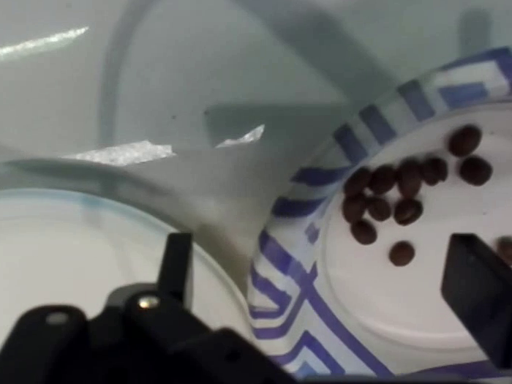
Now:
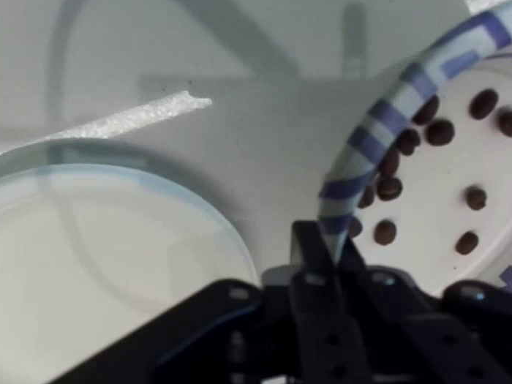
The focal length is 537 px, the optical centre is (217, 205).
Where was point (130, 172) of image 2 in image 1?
[122, 206]
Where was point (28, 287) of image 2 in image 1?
[3, 316]
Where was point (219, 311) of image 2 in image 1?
on the gripper
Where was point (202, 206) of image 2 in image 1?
[202, 258]
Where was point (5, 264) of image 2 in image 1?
out of view
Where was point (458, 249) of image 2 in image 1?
out of view
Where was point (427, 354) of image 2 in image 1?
on the gripper
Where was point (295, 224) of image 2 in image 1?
moved
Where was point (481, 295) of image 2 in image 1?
on the gripper
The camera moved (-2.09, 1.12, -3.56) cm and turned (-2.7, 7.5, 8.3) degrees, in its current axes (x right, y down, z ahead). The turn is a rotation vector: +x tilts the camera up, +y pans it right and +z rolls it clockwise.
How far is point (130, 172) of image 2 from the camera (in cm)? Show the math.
In image 1: (122, 206)
Lens distortion: small
Corrected for the turn = (122, 206) rotated by (2.7, -7.5, -8.3) degrees = (47, 200)
Disparity in x = 47 - 130 = -83 px
Pixels from centre = 47 - 217 = -170 px
Depth = (focal length * move right - pixels from centre * move ahead) / disparity = (537 * (-2.09) - (-170) * (-3.56)) / (-83) = (-1122.33 - 605.2) / (-83) = -1727.53 / (-83) = 20.8 cm
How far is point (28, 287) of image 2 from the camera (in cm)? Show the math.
In image 1: (3, 316)
Lens distortion: small
Corrected for the turn = (3, 316) rotated by (2.7, -7.5, -8.3) degrees = (-63, 332)
Disparity in x = -63 - 28 = -91 px
Pixels from centre = -63 - 217 = -280 px
Depth = (focal length * move right - pixels from centre * move ahead) / disparity = (537 * (-2.09) - (-280) * (-3.56)) / (-91) = (-1122.33 - 996.8) / (-91) = -2119.13 / (-91) = 23.3 cm
